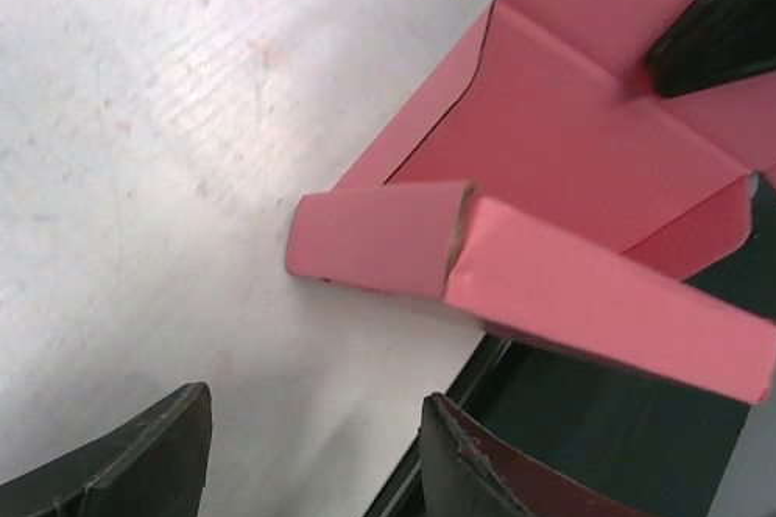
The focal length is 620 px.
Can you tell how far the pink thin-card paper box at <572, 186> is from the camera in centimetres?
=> 19.1
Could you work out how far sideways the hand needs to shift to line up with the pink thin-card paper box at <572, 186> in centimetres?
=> 7.9 to the right
